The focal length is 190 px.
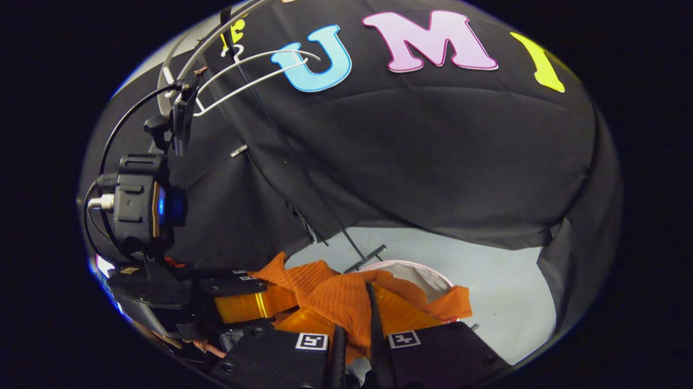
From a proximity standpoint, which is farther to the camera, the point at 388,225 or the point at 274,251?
the point at 274,251

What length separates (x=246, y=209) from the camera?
3.538ft

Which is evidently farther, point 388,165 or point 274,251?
point 274,251

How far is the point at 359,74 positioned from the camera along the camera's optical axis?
45.8 cm

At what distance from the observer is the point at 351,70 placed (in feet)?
1.49

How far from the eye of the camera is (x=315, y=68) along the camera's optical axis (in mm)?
482

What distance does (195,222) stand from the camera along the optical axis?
0.95m

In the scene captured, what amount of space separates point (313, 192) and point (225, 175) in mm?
582

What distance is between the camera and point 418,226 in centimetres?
102.5

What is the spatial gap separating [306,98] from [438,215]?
819 mm

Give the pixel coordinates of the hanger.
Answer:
(252, 72)

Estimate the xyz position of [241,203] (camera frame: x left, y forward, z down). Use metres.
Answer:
(0.682, 1.044, 0.057)

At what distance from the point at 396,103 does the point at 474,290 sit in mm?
979

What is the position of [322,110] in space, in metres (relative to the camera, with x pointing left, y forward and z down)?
(0.091, 0.623, -0.362)

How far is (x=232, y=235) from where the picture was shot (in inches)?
44.78

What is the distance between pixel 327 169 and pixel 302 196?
0.38 meters

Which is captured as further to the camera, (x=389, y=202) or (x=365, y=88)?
(x=389, y=202)

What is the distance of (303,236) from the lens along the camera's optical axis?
4.528 ft
